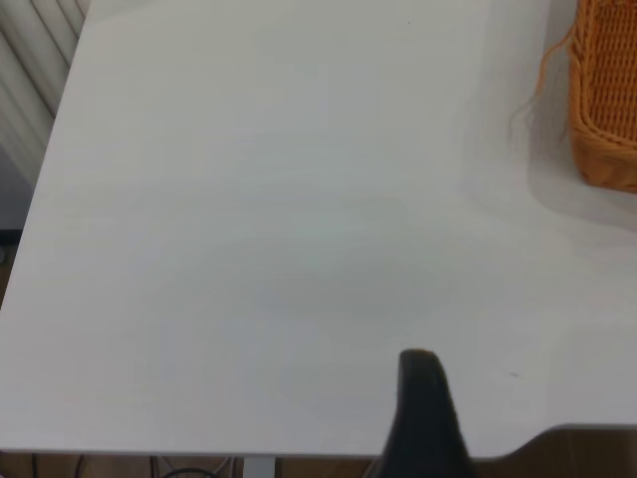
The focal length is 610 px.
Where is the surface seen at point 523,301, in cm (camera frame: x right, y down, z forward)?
(16.1, 4.5, 49.8)

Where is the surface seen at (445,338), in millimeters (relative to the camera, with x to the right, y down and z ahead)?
(96, 73, 487)

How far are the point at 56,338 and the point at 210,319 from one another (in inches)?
4.96

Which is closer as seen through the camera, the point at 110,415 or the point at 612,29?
the point at 110,415

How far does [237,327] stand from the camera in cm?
50.1

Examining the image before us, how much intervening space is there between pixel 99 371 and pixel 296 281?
173 millimetres

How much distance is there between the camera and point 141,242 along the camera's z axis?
1.782 ft

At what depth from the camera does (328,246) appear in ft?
1.75

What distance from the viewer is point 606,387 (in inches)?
18.09

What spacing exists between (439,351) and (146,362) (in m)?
0.23

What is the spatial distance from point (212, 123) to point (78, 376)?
0.27 metres

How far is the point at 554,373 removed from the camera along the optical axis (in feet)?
1.53

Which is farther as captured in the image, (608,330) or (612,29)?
(612,29)

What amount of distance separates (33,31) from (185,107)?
10.54 inches

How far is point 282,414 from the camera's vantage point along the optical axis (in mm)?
465

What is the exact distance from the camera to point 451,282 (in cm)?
51.0

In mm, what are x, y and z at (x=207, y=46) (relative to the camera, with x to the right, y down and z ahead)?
(-126, -214, 655)

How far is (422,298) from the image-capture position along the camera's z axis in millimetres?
504

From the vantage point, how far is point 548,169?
0.56 metres

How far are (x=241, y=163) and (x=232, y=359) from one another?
7.61 inches
